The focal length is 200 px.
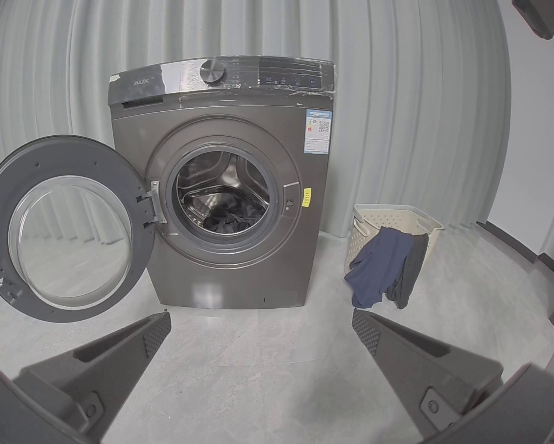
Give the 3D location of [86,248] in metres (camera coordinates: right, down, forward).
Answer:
(-0.440, 0.066, 0.325)

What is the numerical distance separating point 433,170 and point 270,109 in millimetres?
1435

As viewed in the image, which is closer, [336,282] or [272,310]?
[272,310]

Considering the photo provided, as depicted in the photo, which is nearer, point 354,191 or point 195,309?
point 195,309

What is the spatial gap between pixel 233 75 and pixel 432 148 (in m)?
1.353

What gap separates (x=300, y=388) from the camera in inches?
19.01

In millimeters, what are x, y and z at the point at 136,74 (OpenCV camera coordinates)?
(-342, -369, 332)

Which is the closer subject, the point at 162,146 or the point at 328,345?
the point at 162,146

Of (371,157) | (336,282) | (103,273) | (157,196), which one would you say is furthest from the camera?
(371,157)

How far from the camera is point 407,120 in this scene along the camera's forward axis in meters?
0.995

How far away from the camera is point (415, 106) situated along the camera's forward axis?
934 mm

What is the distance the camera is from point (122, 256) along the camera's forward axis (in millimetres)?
391

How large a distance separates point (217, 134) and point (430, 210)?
5.370 ft

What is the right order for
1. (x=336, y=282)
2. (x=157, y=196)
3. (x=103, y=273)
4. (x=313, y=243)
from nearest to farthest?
(x=103, y=273)
(x=157, y=196)
(x=313, y=243)
(x=336, y=282)

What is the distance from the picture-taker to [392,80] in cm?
84.9

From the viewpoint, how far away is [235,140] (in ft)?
1.499

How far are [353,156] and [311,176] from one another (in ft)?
2.243

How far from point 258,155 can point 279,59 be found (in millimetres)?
241

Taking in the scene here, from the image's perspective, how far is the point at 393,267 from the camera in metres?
0.696

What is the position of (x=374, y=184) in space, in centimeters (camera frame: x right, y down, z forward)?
(60.6, -23.1, 114.1)

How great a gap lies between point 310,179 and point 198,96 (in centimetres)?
35.2

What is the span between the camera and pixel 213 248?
0.587 meters

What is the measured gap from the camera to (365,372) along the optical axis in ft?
1.717
